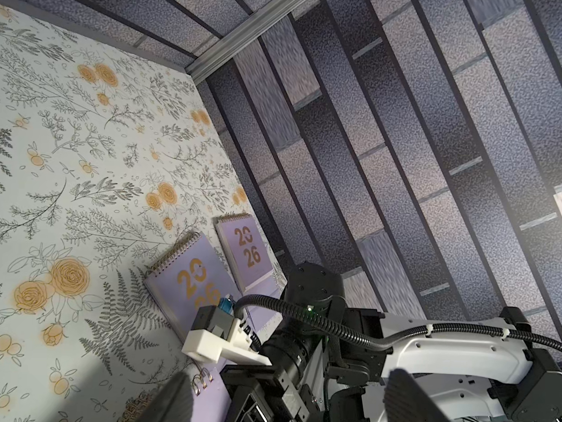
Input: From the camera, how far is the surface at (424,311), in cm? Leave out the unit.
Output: 79
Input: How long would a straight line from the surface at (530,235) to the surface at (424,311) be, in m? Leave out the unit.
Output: 0.29
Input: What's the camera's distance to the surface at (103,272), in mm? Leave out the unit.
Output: 370
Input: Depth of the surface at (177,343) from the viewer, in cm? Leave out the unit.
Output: 42
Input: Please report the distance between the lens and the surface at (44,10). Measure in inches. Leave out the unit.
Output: 19
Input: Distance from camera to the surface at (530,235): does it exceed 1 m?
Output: no
